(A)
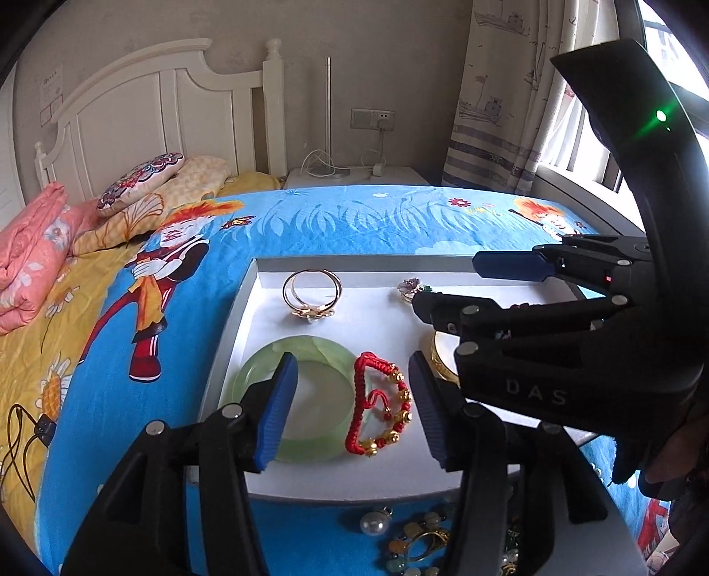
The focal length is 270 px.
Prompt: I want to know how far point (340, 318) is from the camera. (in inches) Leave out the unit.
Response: 8.0

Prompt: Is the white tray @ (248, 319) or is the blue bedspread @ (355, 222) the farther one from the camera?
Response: blue bedspread

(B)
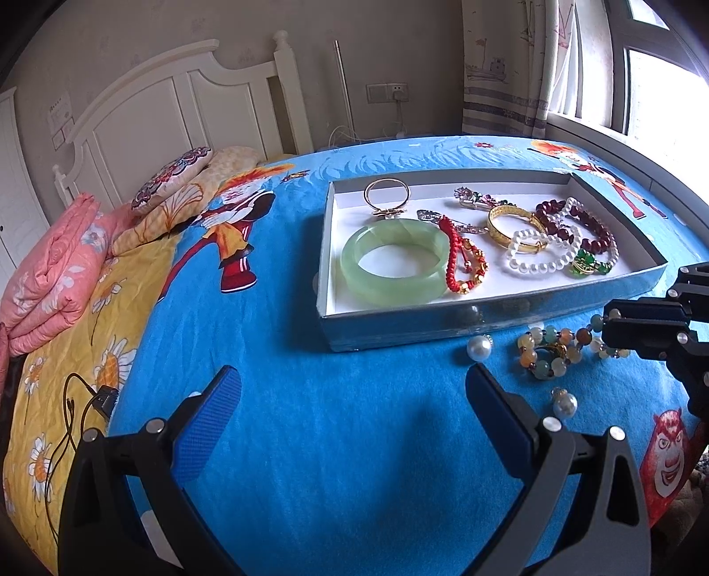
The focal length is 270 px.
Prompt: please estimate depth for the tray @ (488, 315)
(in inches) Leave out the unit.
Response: 5.2

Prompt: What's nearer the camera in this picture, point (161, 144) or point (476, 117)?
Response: point (476, 117)

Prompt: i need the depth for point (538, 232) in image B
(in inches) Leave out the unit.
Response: 7.2

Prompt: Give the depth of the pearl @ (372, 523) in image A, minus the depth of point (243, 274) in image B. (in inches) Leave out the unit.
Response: -4.9

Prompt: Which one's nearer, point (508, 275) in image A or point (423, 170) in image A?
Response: point (508, 275) in image A

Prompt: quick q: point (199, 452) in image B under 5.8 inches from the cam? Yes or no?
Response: yes

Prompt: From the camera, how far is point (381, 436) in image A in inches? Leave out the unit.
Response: 5.2

